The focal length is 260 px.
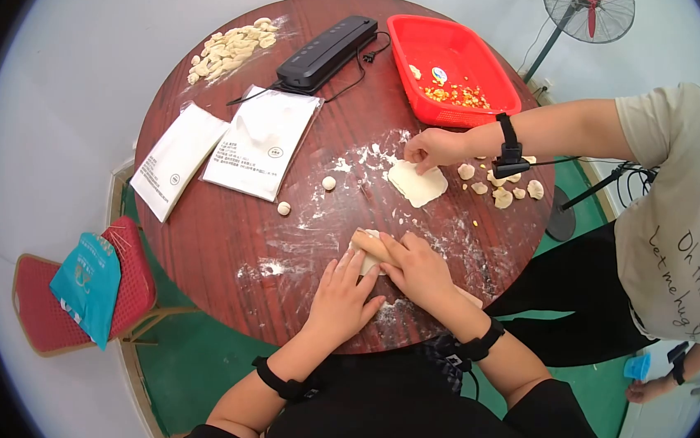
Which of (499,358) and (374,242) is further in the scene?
(374,242)

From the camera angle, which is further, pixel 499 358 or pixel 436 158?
pixel 436 158

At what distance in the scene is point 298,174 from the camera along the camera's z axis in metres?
0.460

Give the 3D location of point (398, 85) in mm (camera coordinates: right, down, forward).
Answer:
(108, -312, 529)

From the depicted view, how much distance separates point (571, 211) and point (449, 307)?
1.272 meters

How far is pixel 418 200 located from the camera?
0.450 m

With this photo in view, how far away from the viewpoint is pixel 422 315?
15.64 inches

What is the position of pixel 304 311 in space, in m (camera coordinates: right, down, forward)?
(-0.075, 0.149, 0.390)

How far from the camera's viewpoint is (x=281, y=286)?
0.404 metres

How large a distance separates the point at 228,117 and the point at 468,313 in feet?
1.971

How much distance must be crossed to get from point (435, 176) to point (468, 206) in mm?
87

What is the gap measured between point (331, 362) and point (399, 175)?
35.2cm

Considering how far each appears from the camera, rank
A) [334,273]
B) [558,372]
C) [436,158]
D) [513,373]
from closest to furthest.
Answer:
1. [513,373]
2. [334,273]
3. [436,158]
4. [558,372]

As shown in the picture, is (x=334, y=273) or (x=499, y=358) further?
(x=334, y=273)

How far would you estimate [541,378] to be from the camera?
0.221m

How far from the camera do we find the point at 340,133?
49.2 cm

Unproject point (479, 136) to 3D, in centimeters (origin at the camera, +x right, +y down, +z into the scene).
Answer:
(20.3, -13.0, 35.2)

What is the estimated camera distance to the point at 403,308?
40.2 centimetres

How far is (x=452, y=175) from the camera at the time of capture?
0.474 meters

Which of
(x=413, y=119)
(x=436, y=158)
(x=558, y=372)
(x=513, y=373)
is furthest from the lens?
(x=558, y=372)

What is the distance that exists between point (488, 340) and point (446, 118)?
0.412 metres

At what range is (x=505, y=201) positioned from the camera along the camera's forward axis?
0.448 m

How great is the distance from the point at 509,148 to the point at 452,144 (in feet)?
0.313
